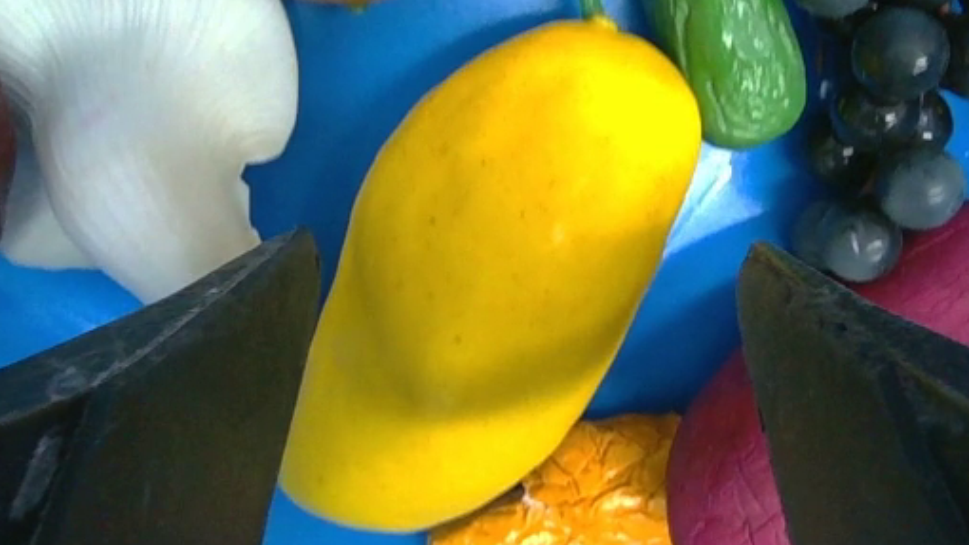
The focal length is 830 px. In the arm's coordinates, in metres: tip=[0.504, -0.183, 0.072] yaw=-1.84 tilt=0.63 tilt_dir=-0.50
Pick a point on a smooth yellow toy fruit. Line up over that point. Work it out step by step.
Smooth yellow toy fruit: pixel (523, 187)
Spot straight below the gripper: (523, 255)
Error right in the picture: about 0.001 m
Error up in the picture: about 0.012 m
Picture right, in the arm's axes = (cos(yaw), sin(yaw)) = (cos(-1.84), sin(-1.84)) = (-0.266, -0.964)
Picture up, in the arm's axes = (-sin(yaw), cos(yaw)) = (0.964, -0.266)
Move = error right * picture right + error up * picture up = 0.001 * (-0.266, -0.964) + 0.012 * (0.964, -0.266) = (0.011, -0.004) m
Target = tip + move = (0.504, -0.183) + (0.011, -0.004) = (0.515, -0.187) m
Length of the move = sqrt(0.011^2 + (-0.004)^2) = 0.012 m
Already lined up (within 0.02 m)? 0.012 < 0.02, so yes
